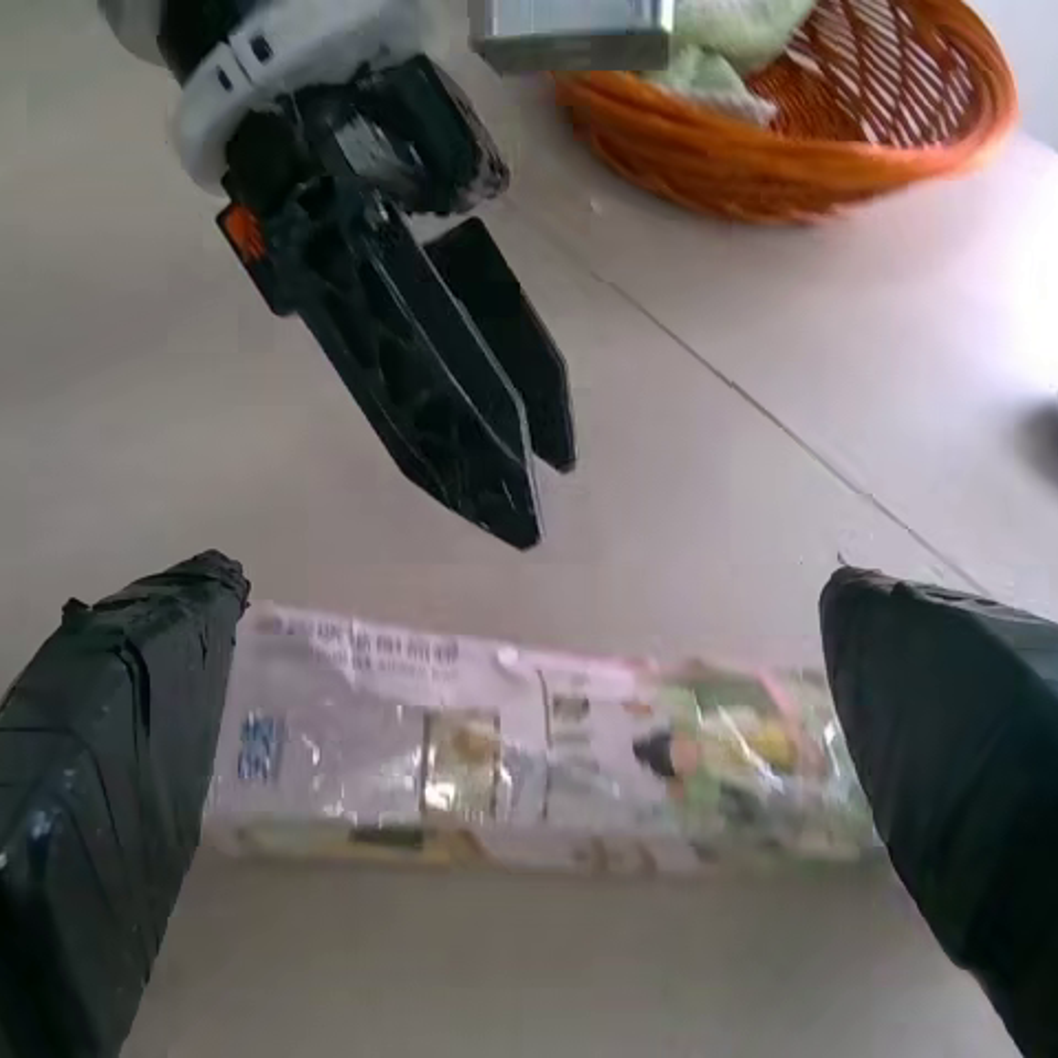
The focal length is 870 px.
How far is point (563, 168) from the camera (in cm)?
44.3
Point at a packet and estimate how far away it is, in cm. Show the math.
Pixel: (538, 761)
Endpoints: (538, 869), (564, 653)
Apparent span = √((564 - 538)² + (869 - 653)²) = 218 px
Actual span ≈ 5.9 cm
Depth = focal length × actual span / apparent span = 870 × 5.9 / 218 = 23.5 cm
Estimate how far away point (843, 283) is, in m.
0.43
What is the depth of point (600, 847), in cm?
23.1
